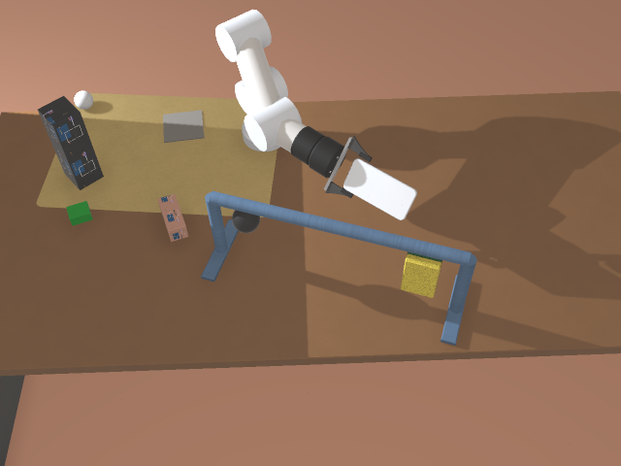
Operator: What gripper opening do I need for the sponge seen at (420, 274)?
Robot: About 0.2 feet
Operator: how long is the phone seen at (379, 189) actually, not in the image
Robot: About 0.5 feet
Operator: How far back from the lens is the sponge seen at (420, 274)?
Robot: About 4.5 feet
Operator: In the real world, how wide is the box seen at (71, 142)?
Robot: About 0.3 feet
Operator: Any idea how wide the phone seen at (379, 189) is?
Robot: About 0.2 feet
